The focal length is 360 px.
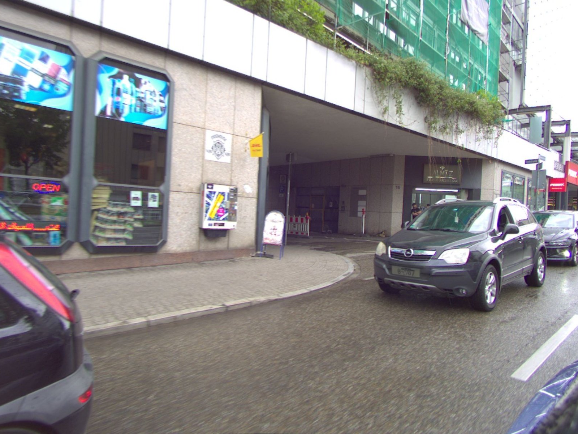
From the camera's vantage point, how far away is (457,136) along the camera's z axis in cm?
1596

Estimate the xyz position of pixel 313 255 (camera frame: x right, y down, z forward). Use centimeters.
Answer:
(70, 110, 1085)

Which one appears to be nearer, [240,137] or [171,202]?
[171,202]

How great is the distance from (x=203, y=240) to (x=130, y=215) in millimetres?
1828

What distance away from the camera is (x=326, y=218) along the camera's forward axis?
22762mm

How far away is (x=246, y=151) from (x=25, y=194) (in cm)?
497

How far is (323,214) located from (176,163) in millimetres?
15692

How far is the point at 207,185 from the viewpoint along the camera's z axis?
8238 millimetres

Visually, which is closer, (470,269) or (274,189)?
(470,269)

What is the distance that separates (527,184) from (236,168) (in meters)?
20.5

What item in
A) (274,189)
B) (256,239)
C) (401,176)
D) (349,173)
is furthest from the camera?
(274,189)

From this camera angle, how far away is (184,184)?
26.7 feet

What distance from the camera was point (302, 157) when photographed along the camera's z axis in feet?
72.8

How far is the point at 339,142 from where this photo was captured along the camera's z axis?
57.4ft

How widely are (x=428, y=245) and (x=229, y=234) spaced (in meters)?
4.91

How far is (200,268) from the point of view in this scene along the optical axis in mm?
7677

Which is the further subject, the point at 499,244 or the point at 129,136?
the point at 129,136

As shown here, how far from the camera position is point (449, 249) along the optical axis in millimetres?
5630

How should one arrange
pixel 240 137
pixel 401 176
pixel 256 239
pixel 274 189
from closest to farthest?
pixel 240 137, pixel 256 239, pixel 401 176, pixel 274 189

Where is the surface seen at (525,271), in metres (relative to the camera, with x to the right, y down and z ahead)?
(4.34, 0.96, 6.96)

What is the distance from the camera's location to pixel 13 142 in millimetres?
16330

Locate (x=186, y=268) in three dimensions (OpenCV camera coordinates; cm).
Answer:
(-221, 106, 761)

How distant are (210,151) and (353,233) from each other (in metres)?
14.0
